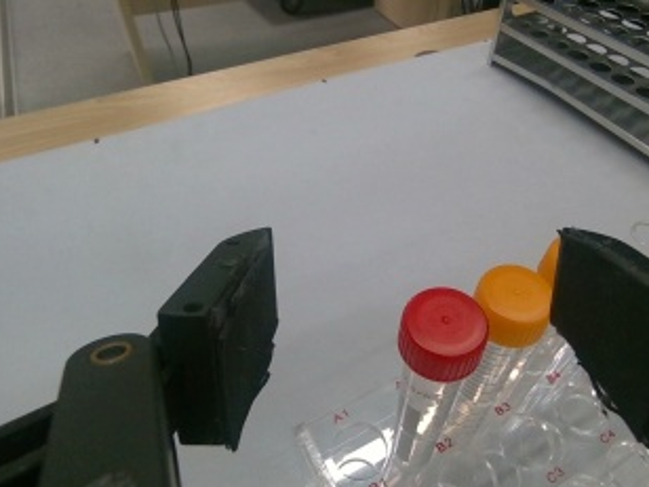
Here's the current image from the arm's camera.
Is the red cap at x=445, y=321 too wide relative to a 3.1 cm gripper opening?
nope
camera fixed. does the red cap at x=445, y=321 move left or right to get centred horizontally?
left
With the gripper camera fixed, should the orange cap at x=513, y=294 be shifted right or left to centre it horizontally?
left
